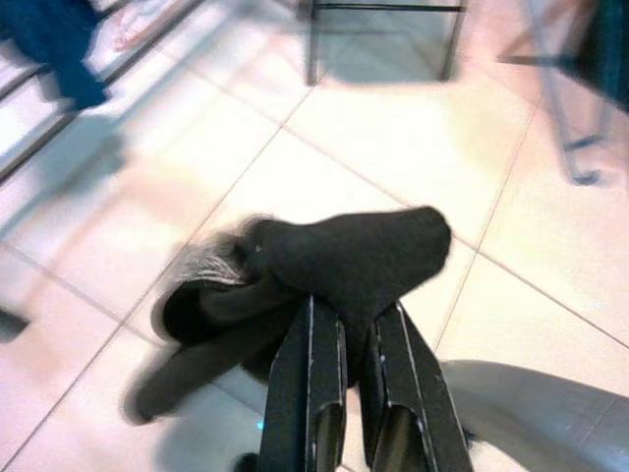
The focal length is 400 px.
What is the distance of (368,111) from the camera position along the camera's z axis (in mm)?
1046

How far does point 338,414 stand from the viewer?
0.07m

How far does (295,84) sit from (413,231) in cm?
101.2

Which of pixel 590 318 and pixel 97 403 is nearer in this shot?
pixel 97 403

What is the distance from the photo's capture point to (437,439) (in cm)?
6.5

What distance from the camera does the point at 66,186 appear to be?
82.0 cm

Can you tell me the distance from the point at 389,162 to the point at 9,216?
822 mm

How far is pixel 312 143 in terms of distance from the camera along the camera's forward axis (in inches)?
38.31

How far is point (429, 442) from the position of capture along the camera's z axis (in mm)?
65

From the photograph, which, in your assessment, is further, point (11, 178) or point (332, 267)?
point (11, 178)

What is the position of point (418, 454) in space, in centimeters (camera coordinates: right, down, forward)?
(1.7, 3.7, 6.7)

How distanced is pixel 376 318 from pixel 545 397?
0.36 meters

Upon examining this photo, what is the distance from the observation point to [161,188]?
0.86m

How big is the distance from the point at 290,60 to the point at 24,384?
91.1 centimetres

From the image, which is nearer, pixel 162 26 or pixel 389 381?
pixel 389 381

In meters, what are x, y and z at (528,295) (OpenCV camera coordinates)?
(0.492, 0.143, 0.941)

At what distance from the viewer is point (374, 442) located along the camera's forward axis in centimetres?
7.5

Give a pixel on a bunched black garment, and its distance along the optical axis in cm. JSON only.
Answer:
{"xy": [343, 256], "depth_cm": 8.8}
